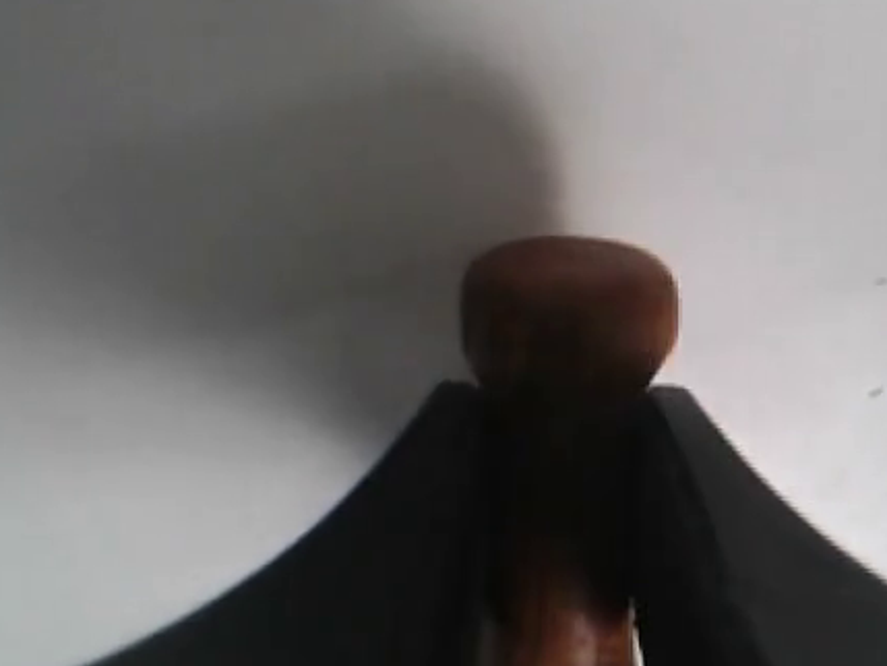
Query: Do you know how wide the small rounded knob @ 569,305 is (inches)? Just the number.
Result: 1.0
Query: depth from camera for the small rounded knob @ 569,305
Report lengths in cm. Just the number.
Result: 10.6
